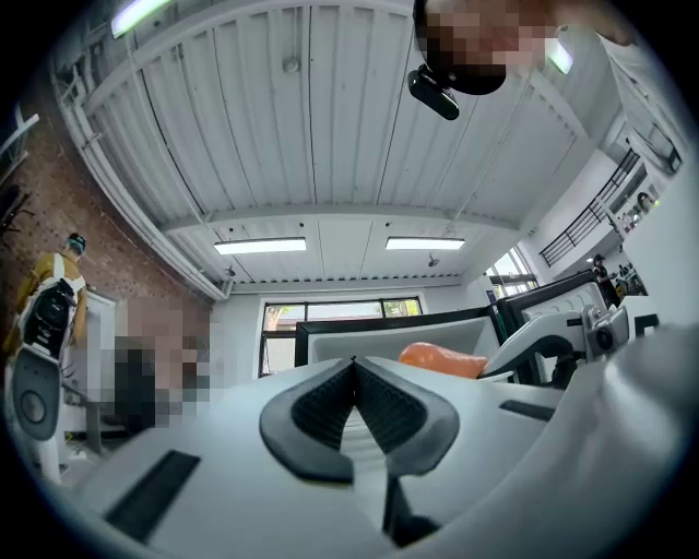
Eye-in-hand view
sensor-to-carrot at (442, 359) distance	0.12 meters
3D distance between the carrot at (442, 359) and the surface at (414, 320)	0.17 meters
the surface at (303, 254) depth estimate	2.64 meters
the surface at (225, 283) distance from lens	2.99 meters
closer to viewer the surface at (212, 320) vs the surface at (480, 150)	the surface at (480, 150)
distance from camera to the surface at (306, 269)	3.00 meters
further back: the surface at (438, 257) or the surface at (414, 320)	the surface at (438, 257)
